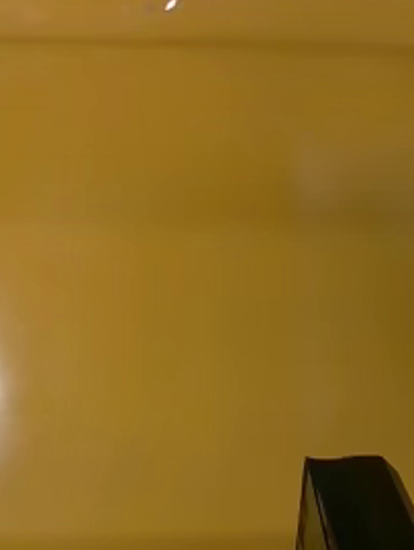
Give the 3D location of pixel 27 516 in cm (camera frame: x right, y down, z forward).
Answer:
(-7.5, 9.8, 35.0)

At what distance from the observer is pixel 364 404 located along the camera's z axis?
342mm

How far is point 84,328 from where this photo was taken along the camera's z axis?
30.7cm

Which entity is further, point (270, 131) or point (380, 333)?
point (380, 333)

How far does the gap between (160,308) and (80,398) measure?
0.050 metres

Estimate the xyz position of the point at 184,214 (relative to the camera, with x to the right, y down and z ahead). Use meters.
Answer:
(-0.008, -0.022, 0.288)

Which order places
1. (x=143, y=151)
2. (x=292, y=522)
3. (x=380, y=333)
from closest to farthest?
(x=143, y=151)
(x=380, y=333)
(x=292, y=522)

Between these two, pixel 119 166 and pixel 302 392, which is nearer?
pixel 119 166

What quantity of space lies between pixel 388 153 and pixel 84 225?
11.0cm

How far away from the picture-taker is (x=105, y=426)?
1.088 ft

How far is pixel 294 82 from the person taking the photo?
10.56 inches

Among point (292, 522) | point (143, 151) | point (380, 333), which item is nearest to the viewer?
point (143, 151)

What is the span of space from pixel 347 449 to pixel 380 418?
0.019 metres

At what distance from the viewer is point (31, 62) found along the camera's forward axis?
25.2cm

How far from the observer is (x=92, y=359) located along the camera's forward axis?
31.5 centimetres

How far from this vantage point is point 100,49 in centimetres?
25.3

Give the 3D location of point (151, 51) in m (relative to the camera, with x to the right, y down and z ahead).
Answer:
(-0.018, -0.073, 0.256)

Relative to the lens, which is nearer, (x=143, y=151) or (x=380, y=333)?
(x=143, y=151)

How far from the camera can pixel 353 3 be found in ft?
0.636

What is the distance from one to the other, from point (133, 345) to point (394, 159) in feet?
0.388

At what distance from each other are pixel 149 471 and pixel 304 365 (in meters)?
0.077

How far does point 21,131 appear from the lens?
0.264 meters

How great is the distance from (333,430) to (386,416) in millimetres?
22
